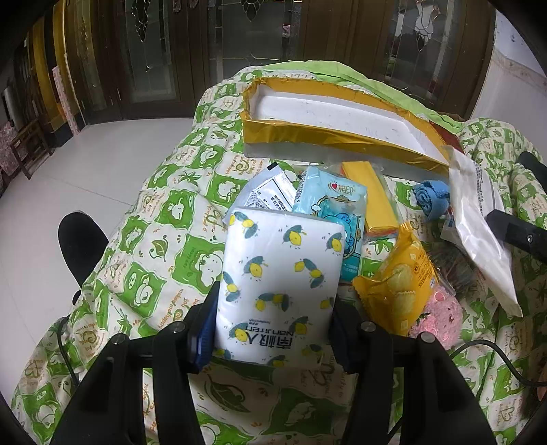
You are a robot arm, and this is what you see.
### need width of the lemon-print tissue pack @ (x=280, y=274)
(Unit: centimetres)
5.1 cm

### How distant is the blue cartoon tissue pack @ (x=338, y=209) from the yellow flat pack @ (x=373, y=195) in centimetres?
5.2 cm

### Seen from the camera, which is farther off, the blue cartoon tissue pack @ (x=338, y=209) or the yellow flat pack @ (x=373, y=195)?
the yellow flat pack

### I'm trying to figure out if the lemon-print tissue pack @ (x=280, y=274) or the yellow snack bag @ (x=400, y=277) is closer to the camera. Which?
the lemon-print tissue pack

